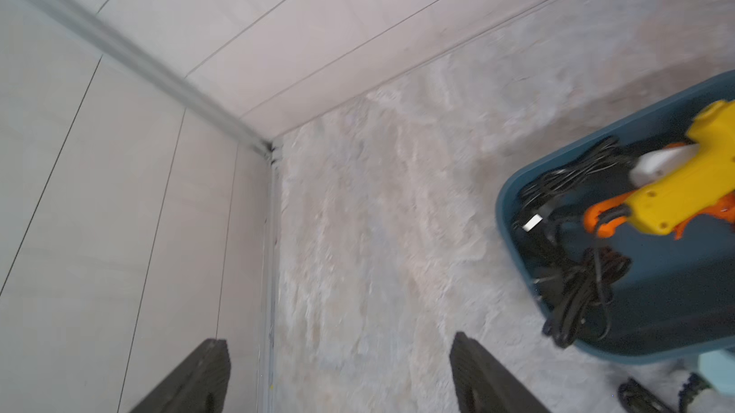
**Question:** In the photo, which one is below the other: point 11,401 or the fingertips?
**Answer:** point 11,401

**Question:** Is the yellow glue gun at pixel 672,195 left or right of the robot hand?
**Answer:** right

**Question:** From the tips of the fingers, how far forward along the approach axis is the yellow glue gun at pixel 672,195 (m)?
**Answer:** approximately 0.134 metres

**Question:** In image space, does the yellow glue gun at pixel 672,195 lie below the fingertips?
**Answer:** no

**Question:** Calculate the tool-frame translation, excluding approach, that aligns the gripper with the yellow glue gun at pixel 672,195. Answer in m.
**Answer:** right 0.249 metres / down 0.025 metres

